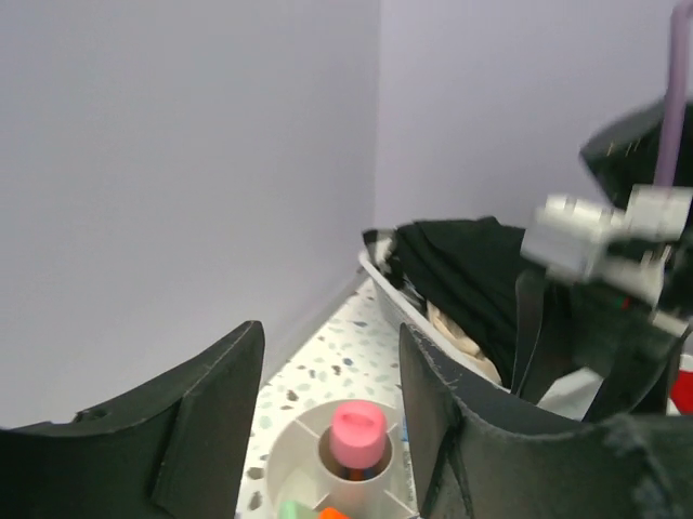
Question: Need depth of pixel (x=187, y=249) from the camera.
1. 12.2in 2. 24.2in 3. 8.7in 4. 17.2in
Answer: 4.

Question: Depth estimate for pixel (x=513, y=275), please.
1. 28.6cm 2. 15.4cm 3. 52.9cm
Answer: 3.

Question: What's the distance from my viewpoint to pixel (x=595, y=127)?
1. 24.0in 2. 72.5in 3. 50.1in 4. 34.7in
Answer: 1.

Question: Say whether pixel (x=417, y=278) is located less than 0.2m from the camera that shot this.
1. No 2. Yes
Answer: 1.

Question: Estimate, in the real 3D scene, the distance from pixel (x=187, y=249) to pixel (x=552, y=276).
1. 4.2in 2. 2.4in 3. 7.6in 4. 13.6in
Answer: 4.

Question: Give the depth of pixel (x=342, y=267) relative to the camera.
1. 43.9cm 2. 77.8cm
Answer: 2.

